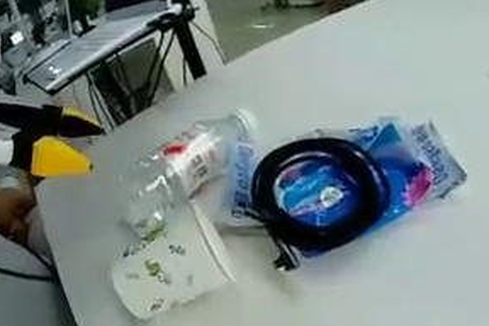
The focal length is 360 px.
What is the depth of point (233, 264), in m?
0.289
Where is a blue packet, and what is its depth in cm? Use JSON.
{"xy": [421, 168], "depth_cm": 27.1}
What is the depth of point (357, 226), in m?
0.256
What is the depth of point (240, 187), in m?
0.329
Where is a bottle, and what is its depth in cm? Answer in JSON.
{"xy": [179, 165], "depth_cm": 33.7}
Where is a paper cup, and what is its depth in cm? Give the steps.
Pixel: (184, 262)
Edge pixels: (154, 237), (186, 301)
Size in the image = √((186 − 154)² + (301 − 237)²) = 72 px
Real size ≈ 5.0 cm
Depth = focal length × real size ÷ size in the image = 360 × 5.0 ÷ 72 = 25.0 cm
